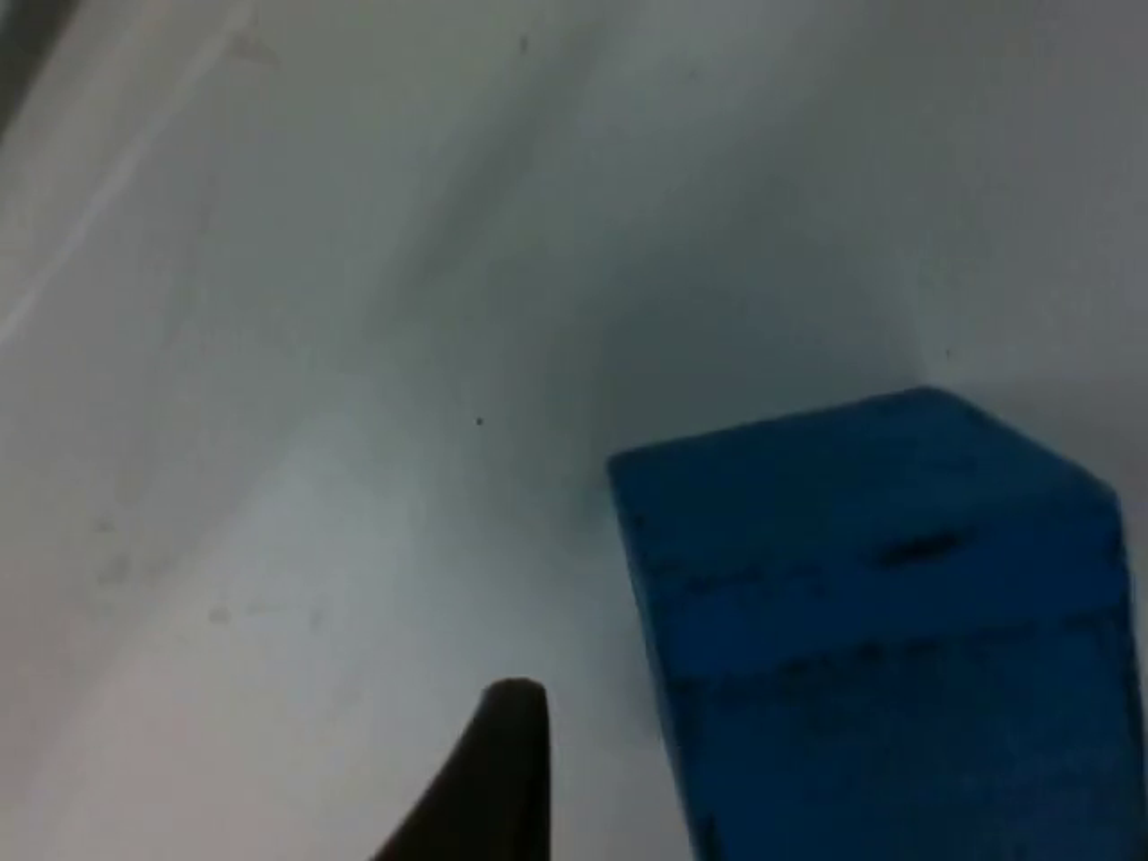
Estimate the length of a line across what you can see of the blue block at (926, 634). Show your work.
Physical span ≈ 5.2 cm
Edges: (652, 661), (1131, 614)
Span in pixels = √((1131 − 652)² + (661 − 614)²) = 481 px
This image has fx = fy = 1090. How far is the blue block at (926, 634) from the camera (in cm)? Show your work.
Distance from the camera = focal length × physical span ÷ span in pixels = 1090 × 5.2 ÷ 481 = 11.8 cm
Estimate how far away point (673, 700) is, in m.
0.119
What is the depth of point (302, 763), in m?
0.175
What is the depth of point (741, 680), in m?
0.118
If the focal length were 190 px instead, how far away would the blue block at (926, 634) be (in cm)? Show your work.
Distance from the camera = focal length × physical span ÷ span in pixels = 190 × 5.2 ÷ 481 = 2.1 cm
